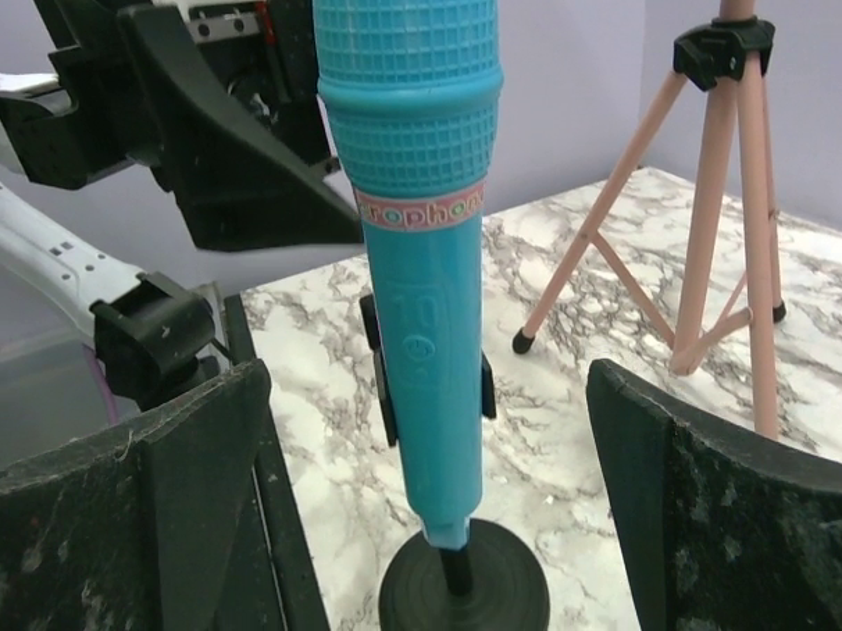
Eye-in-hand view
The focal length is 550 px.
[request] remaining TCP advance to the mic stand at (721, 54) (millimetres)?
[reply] about 239 mm
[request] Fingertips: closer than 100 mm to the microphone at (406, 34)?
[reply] yes
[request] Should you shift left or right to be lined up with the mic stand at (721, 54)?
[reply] right
